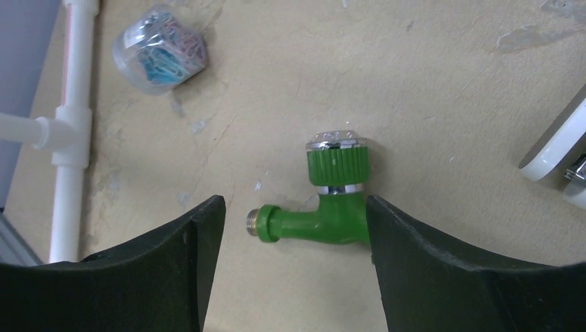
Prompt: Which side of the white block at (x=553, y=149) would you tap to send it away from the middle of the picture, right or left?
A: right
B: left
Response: B

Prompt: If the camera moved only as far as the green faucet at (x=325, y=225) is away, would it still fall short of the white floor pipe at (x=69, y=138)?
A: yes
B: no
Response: A

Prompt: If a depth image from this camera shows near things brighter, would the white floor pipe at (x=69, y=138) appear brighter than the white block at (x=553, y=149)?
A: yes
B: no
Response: B

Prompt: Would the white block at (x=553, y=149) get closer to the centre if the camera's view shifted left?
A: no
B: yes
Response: A

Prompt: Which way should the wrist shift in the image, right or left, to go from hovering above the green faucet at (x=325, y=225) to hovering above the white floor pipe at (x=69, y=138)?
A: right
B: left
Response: B

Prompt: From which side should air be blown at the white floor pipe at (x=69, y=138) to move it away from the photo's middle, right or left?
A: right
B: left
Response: A

